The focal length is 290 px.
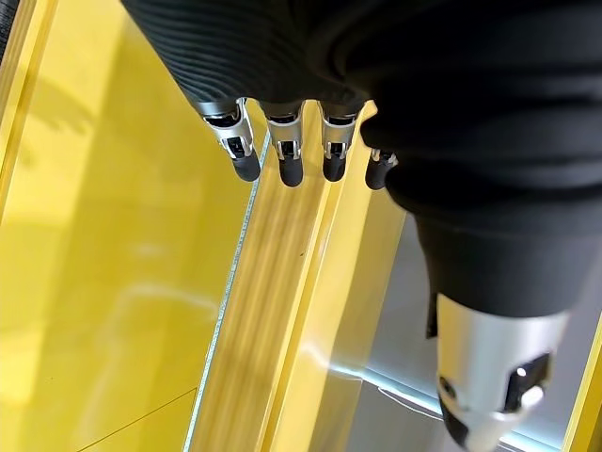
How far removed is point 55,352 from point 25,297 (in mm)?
68

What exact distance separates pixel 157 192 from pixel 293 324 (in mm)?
279

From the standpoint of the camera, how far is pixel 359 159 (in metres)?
0.21

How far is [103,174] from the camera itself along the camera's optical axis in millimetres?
290

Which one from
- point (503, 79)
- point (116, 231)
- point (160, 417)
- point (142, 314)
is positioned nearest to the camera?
point (503, 79)

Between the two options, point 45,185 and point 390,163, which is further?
point 45,185

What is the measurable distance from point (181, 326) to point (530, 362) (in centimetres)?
47.2

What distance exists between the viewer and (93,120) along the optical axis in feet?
0.89

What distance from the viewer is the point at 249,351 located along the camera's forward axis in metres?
0.16

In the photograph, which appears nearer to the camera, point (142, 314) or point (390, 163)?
point (390, 163)

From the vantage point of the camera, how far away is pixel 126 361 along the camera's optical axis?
369 mm

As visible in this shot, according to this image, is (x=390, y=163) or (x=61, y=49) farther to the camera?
(x=61, y=49)

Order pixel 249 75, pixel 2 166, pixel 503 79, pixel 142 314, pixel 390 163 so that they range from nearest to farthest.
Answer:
pixel 503 79 < pixel 249 75 < pixel 390 163 < pixel 2 166 < pixel 142 314

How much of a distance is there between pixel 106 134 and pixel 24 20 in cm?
9.6

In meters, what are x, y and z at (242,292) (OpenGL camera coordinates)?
(-0.036, -0.027, -0.162)

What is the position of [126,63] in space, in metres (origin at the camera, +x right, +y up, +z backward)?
(-0.176, 0.175, -0.287)

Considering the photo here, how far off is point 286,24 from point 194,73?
0.03 meters

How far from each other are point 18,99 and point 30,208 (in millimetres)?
82

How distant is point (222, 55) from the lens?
0.07 m

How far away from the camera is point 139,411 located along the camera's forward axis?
0.41 meters

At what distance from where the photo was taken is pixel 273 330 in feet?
0.53

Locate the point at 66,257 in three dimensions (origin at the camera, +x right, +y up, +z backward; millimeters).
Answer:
(-224, -13, -274)

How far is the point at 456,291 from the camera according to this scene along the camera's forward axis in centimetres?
6.0
